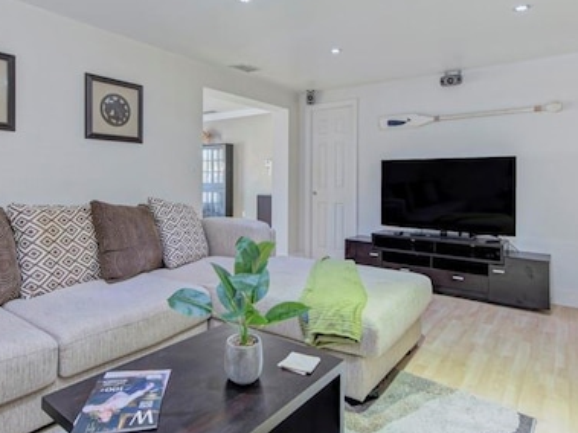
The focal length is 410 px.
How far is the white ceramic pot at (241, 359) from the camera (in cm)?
126.9
